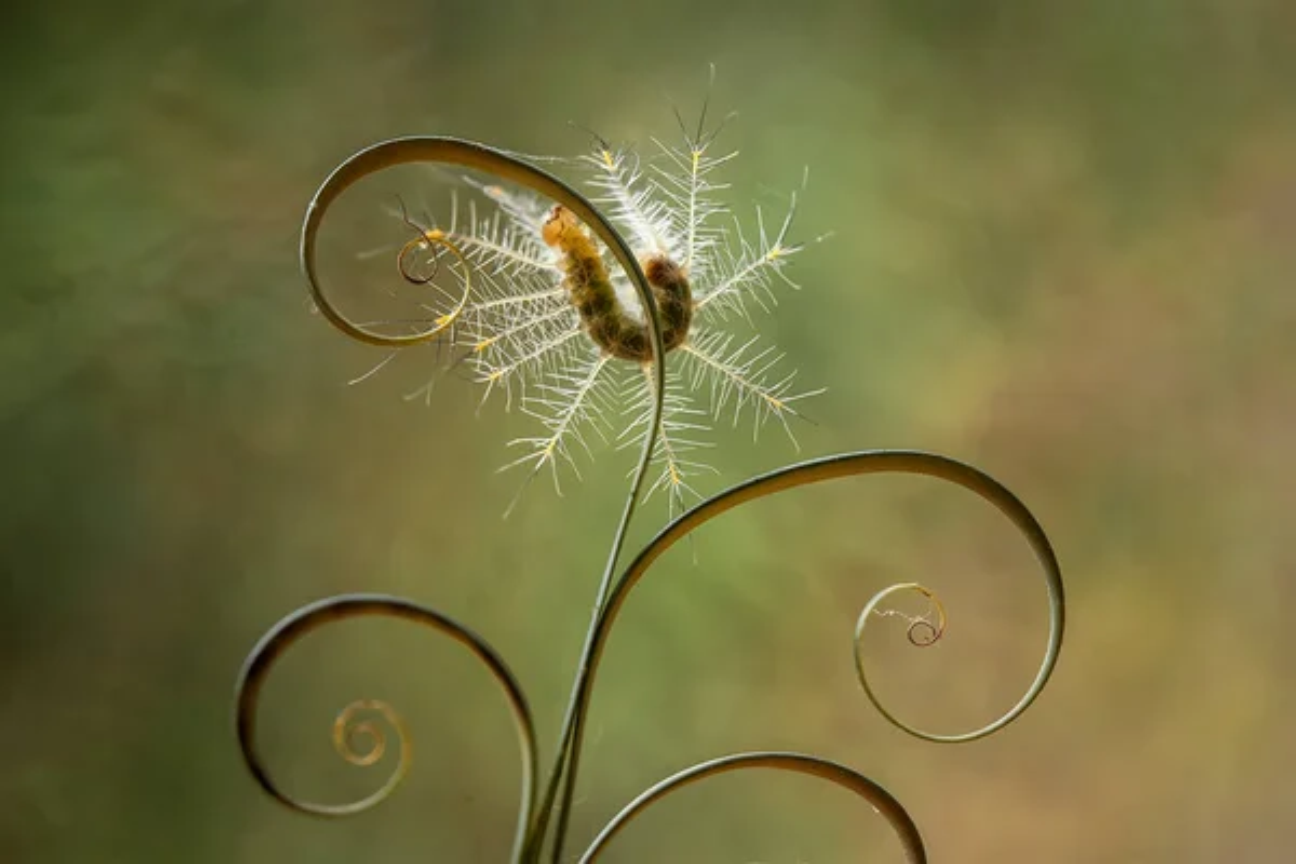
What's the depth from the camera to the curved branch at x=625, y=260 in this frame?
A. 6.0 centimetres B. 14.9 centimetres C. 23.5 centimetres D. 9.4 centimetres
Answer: B.
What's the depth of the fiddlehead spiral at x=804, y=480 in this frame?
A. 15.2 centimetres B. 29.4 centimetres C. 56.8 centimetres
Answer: A.
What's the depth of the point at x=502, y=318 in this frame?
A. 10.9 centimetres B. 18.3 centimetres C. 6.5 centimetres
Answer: B.
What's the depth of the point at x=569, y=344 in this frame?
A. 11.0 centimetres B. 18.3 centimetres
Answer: B.
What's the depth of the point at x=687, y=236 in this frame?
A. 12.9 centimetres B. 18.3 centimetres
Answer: B.
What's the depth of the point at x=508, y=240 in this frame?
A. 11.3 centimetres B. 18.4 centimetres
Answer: B.
